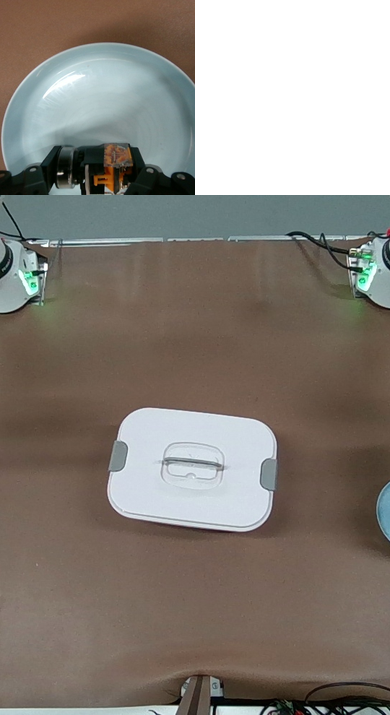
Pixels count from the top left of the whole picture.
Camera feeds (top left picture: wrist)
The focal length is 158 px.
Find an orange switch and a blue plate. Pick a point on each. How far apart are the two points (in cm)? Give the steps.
Orange switch: at (114, 162), depth ≈ 12.4 cm
Blue plate: at (96, 73), depth ≈ 13.4 cm
Gap in the image plane ≈ 7.4 cm
Depth gap = 13.4 − 12.4 = 1.0 cm
Distance = √(gap in the image plane² + depth gap²) = √(7.4² + 1.0²) = 7.5 cm
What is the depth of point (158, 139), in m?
0.149
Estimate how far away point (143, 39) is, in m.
0.136
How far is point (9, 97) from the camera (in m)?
0.147
